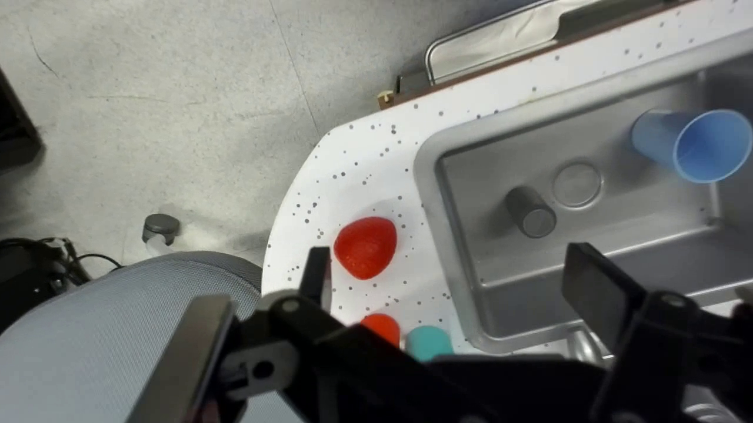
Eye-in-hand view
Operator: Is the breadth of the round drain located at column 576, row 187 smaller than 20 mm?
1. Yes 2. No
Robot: 2
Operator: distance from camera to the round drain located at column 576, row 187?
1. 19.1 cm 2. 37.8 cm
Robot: 2
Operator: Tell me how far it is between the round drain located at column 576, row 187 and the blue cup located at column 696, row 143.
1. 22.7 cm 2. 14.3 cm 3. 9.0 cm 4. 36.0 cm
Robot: 3
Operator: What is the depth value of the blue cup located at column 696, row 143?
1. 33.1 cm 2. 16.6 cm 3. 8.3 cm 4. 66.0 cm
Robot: 1
